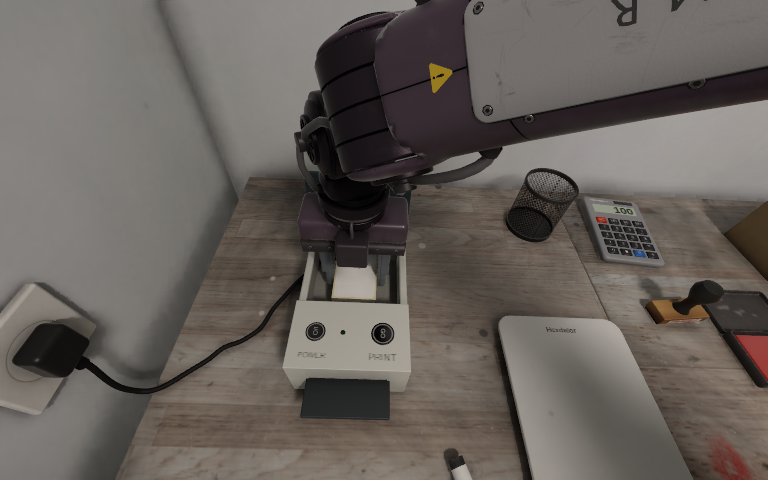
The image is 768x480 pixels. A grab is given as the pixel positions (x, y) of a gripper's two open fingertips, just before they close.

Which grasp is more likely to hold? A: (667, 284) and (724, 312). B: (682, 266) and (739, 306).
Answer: A

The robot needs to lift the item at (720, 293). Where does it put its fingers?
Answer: [[667, 294], [725, 305]]

